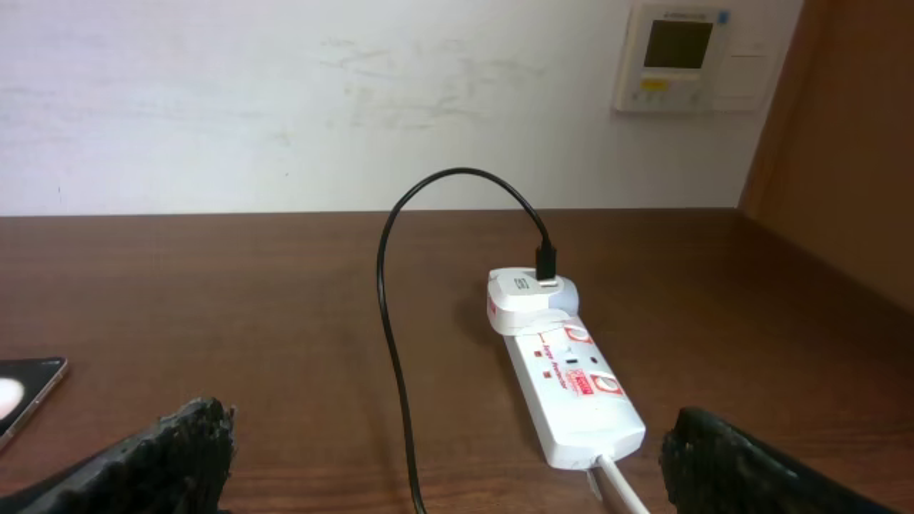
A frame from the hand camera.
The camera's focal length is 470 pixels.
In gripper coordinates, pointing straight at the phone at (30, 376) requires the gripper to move down.
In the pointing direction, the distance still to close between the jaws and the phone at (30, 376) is 18.6cm.
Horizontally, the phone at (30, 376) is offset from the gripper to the left.
